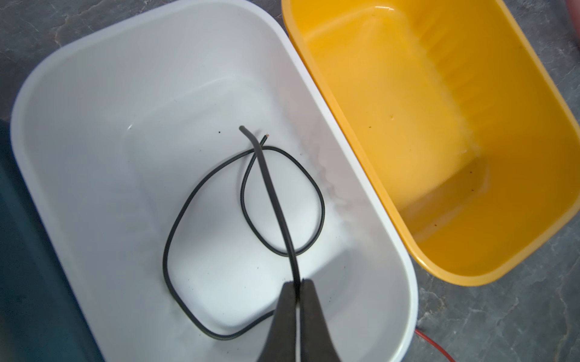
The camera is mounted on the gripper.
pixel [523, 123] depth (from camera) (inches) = 6.8
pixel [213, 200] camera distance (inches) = 6.9
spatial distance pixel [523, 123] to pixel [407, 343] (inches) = 7.6
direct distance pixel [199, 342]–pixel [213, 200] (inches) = 3.9
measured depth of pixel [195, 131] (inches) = 7.1
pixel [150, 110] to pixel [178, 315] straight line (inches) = 6.0
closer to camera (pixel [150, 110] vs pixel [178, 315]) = pixel [178, 315]
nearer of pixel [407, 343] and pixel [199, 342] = pixel [407, 343]
